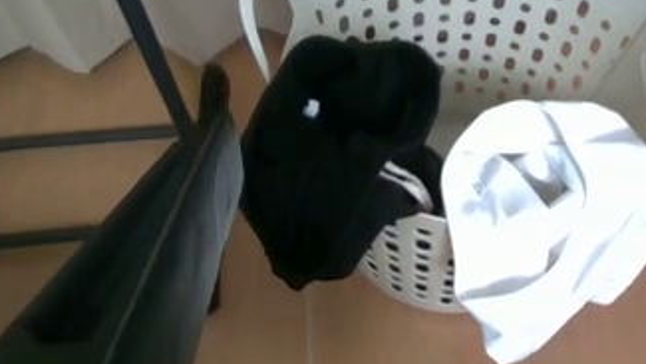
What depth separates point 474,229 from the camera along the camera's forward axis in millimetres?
553

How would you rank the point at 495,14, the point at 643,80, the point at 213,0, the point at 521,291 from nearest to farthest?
1. the point at 521,291
2. the point at 643,80
3. the point at 495,14
4. the point at 213,0

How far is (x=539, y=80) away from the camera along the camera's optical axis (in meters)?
0.87

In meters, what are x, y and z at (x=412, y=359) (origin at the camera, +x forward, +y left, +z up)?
(0.844, -0.117, -0.229)

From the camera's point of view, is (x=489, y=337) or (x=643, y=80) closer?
(x=489, y=337)

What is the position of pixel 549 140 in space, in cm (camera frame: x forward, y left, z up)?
(59.6, -21.5, 4.0)

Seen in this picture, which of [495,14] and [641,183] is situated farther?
[495,14]

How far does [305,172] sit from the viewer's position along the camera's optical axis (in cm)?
57.8

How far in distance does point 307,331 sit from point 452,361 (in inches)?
7.65

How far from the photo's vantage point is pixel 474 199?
0.57m

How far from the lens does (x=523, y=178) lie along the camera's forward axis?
61.4 centimetres

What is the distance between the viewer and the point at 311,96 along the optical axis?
1.997 feet

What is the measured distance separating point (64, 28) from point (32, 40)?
0.09 metres

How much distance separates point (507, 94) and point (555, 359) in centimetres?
37.6

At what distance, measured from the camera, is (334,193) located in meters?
0.55

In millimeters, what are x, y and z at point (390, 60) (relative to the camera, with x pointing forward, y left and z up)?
(608, -64, 114)

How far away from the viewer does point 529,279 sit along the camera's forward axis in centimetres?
54.8

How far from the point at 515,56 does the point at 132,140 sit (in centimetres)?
59.8

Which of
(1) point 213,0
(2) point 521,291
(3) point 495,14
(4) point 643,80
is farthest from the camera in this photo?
(1) point 213,0

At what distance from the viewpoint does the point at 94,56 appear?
1.11 metres

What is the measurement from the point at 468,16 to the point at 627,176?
14.73 inches

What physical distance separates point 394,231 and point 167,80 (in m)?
0.34
